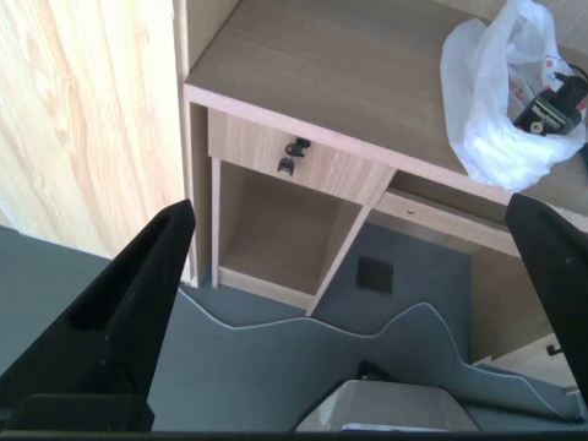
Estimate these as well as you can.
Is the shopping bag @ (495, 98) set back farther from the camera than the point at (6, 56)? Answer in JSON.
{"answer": false}

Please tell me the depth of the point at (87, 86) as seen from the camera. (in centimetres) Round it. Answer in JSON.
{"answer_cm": 61}

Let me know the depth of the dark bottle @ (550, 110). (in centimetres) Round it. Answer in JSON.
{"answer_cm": 54}

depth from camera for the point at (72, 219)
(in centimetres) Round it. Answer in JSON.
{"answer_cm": 94}

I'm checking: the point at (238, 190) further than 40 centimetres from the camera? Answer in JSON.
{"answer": true}

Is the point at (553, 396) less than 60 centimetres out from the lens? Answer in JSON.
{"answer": false}

